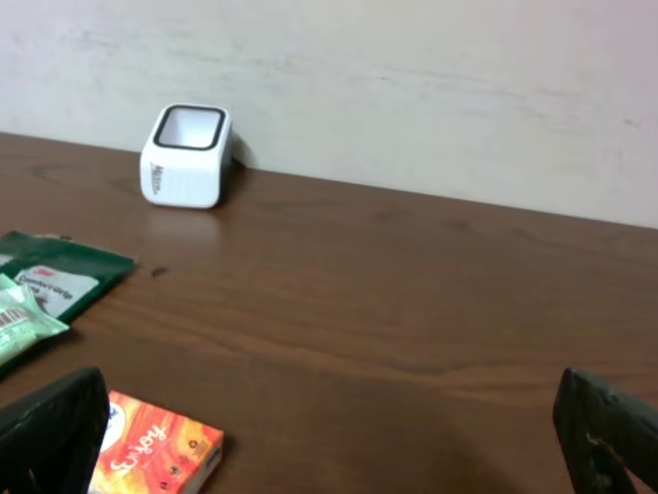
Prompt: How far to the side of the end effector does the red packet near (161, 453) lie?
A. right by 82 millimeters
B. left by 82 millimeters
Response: B. left by 82 millimeters

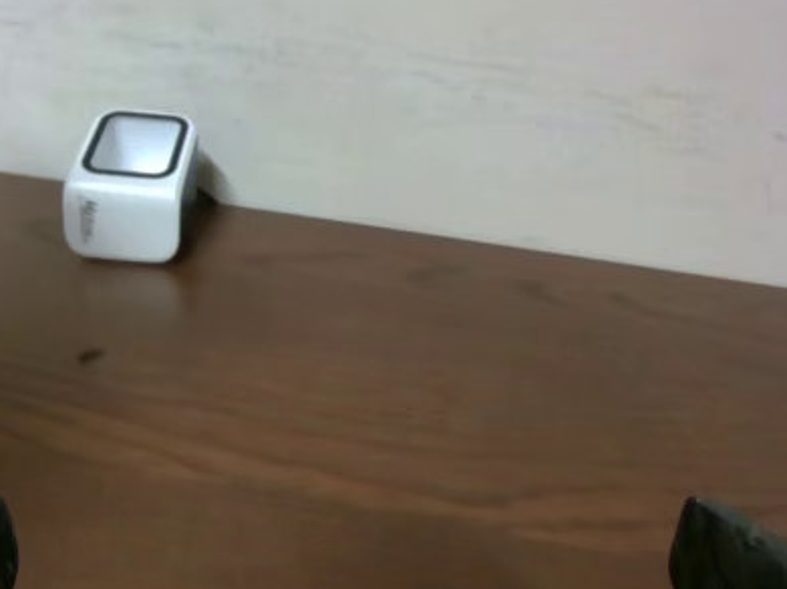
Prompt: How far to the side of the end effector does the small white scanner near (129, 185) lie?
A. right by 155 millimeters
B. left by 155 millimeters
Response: B. left by 155 millimeters

